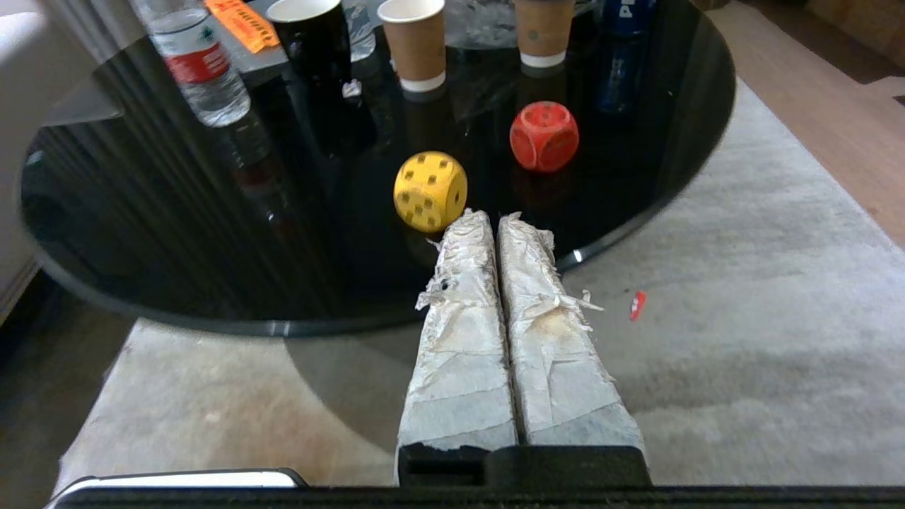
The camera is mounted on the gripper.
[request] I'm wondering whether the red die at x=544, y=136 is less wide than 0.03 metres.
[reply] No
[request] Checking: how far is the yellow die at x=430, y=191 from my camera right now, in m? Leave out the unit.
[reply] 0.378
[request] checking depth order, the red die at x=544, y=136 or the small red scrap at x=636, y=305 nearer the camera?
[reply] red die
